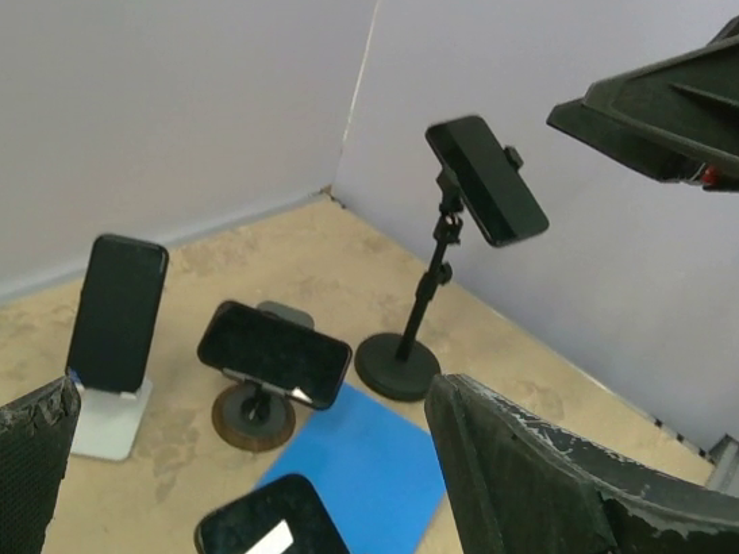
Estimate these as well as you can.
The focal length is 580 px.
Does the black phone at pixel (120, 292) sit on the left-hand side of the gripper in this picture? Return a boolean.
True
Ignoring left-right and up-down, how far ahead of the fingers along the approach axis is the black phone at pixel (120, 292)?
I'd say 0.297 meters.
